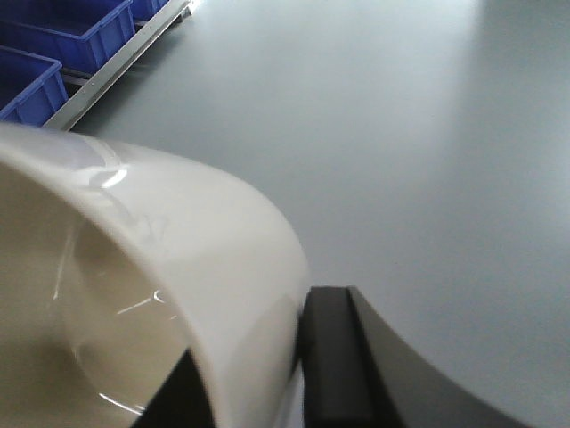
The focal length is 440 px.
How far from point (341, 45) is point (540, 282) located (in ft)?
4.41

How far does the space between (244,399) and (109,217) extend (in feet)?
0.13

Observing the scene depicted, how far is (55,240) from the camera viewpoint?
158 millimetres

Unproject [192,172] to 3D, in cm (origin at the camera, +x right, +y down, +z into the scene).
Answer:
(-2.4, -0.7, 11.7)

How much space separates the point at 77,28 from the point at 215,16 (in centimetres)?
78.7

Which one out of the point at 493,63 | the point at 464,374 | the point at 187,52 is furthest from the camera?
the point at 187,52

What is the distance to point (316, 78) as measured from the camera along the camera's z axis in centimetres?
190.1

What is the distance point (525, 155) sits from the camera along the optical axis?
1442 millimetres

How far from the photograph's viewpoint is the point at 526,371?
102.3cm

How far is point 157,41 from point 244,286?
234.0 centimetres

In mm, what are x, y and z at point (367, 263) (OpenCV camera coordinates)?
(237, 185, 1262)

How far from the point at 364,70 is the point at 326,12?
567 mm

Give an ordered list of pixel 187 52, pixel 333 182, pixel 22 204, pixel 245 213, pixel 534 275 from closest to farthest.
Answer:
pixel 245 213 < pixel 22 204 < pixel 534 275 < pixel 333 182 < pixel 187 52

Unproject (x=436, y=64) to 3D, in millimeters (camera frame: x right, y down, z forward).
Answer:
(628, -554, 1834)

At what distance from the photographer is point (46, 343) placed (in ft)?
0.53

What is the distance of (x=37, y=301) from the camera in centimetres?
16.1

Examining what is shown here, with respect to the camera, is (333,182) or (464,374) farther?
(333,182)

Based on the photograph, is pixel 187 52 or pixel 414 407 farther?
pixel 187 52

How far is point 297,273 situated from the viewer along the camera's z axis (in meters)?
0.12

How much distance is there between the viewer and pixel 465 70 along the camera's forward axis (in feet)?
5.84

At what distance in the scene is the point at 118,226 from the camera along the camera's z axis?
7.6 centimetres

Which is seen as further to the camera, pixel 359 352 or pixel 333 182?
pixel 333 182

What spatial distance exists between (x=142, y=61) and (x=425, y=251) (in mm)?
1671
